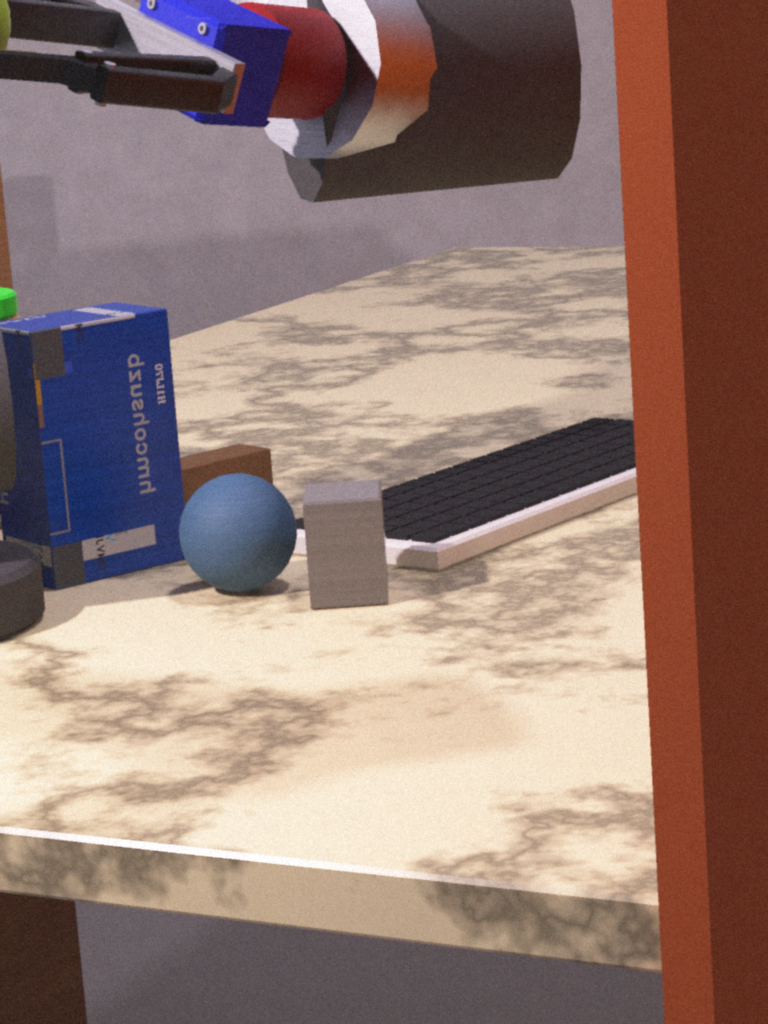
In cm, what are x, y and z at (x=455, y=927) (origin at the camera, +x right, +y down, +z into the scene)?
(2.8, 16.3, 105.4)

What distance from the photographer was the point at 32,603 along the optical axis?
1472 mm

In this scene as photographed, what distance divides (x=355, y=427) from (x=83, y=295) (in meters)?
3.112

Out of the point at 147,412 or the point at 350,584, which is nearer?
the point at 350,584

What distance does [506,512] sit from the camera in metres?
1.604

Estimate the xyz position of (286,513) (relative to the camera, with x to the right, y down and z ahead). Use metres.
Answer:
(-0.055, 0.001, 1.505)

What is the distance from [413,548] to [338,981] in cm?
194.4

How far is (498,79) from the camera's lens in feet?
3.894

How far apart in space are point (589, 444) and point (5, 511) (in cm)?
41.0

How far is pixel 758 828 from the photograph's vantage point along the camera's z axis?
103.6 cm

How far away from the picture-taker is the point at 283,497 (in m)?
1.514

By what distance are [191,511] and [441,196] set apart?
3649 mm

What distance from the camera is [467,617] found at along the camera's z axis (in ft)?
4.703

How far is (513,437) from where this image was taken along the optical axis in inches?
75.15

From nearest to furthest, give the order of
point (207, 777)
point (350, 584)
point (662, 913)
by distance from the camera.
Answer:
point (662, 913), point (207, 777), point (350, 584)

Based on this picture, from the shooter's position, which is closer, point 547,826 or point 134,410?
point 547,826

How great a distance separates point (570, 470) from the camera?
1.702 meters
